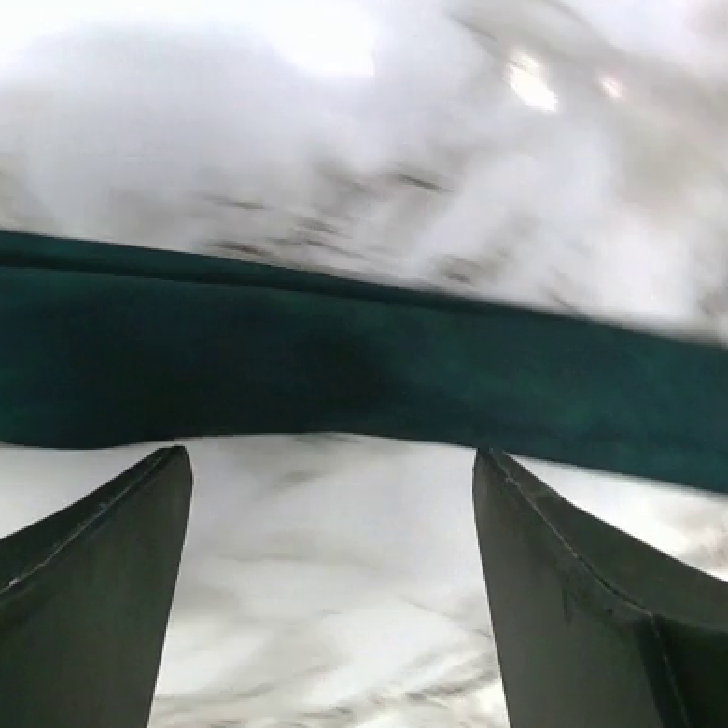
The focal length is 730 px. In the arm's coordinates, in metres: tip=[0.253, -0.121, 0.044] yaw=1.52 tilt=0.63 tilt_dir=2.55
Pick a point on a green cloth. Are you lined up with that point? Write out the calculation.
Green cloth: pixel (23, 338)
Spot straight below the gripper: (287, 413)
Error right in the image ≈ -0.054 m
Error up in the image ≈ 0.024 m
Image right, in the arm's axes = (cos(yaw), sin(yaw)) = (cos(1.52), sin(1.52)) = (0.051, 0.999)
Image up, in the arm's axes = (-sin(yaw), cos(yaw)) = (-0.999, 0.051)
Move = error right × image right + error up × image up = -0.054 × (0.051, 0.999) + 0.024 × (-0.999, 0.051) = (-0.027, -0.053) m
Target = tip + move = (0.253, -0.121) + (-0.027, -0.053) = (0.226, -0.174) m
Distance to move = √((-0.027)² + (-0.053)²) = 0.059 m
Lined up (within 0.02 m)? 0.059 ≥ 0.02, so no
